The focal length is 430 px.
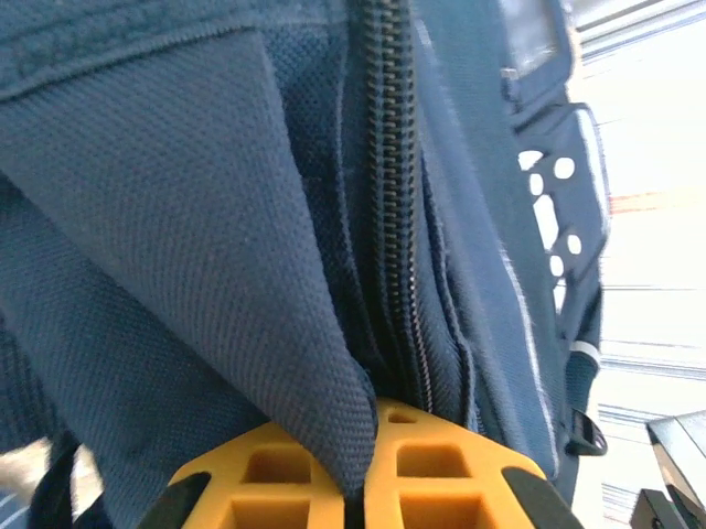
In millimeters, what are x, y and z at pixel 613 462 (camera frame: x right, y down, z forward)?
(379, 287, 607)

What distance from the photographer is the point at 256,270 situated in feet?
0.178

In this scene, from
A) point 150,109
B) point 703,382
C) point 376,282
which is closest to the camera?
point 150,109

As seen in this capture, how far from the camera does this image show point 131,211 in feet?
0.176

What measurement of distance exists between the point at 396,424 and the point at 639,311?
25.17 inches

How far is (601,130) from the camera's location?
0.607 m

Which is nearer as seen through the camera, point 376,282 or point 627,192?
point 376,282

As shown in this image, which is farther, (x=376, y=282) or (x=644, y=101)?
(x=644, y=101)

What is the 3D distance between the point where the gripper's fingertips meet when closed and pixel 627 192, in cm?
63.9

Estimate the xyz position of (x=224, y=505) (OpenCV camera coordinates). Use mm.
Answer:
(-17, 32, 57)

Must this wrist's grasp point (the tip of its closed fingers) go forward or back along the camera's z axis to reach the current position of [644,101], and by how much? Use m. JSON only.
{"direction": "forward", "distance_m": 0.476}

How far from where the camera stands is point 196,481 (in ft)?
0.203

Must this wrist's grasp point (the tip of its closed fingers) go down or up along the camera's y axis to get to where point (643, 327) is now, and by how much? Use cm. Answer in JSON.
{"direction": "down", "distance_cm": 5.6}

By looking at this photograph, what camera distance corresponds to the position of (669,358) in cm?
56.0

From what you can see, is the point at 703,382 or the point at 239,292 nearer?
the point at 239,292

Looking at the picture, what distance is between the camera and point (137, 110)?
0.051 meters

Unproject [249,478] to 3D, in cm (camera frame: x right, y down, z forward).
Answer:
(-1.5, 3.3, 6.5)

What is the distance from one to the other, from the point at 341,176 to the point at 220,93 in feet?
0.071

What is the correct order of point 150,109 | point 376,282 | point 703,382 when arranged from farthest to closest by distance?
point 703,382 > point 376,282 > point 150,109

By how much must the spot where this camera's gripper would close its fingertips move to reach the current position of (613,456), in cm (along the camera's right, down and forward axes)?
(37.8, 24.4, 51.3)

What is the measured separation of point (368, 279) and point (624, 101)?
675 mm

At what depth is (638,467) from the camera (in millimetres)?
588

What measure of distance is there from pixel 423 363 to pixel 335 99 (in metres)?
0.049

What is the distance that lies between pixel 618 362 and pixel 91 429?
0.685 metres

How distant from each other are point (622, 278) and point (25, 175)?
0.689 meters

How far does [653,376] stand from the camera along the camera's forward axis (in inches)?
22.53

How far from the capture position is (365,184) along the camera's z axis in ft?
0.217
